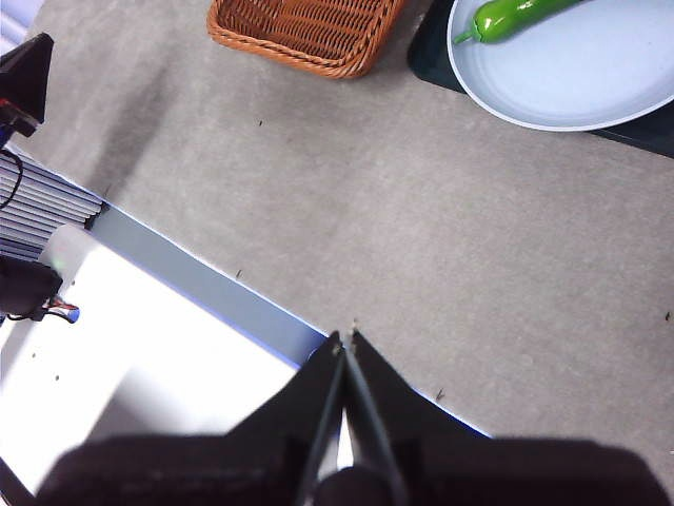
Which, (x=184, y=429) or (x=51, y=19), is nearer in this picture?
(x=184, y=429)

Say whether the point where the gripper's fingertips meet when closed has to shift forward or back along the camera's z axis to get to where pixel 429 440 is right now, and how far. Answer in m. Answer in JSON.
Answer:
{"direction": "back", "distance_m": 0.065}

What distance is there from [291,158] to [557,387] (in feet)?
1.003

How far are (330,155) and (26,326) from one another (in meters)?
0.420

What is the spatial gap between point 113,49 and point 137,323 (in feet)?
1.214

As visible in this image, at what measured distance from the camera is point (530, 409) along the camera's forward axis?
0.335 m

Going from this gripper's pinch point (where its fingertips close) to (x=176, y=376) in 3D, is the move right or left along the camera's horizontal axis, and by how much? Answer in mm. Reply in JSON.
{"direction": "left", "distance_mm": 166}

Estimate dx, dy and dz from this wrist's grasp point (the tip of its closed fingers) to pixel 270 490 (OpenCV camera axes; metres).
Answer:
(-0.009, -0.003, -0.070)

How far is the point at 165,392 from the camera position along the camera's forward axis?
1.513ft

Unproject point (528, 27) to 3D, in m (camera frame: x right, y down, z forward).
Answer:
(0.151, -0.185, 0.395)

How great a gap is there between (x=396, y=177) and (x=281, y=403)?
34.7 centimetres

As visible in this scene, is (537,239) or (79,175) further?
(79,175)

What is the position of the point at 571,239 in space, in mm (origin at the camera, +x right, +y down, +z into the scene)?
(166, -9, 350)

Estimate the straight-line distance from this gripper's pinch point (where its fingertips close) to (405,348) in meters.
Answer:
0.265

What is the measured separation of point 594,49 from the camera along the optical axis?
37.0 centimetres

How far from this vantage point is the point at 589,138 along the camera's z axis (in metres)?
0.362

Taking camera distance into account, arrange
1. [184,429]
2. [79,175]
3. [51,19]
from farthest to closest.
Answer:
[51,19] → [79,175] → [184,429]

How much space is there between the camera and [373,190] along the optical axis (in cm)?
42.4

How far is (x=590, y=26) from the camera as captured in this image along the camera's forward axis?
0.374 m

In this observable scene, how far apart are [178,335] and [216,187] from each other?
0.514 feet

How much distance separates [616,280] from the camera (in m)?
0.332

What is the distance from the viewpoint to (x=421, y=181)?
16.05 inches

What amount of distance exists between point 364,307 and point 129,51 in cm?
46.9

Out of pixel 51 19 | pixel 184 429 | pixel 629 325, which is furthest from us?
pixel 51 19

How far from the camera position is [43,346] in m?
0.543

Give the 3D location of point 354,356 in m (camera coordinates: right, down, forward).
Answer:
(0.002, 0.025, 0.112)

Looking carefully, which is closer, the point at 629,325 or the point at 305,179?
the point at 629,325
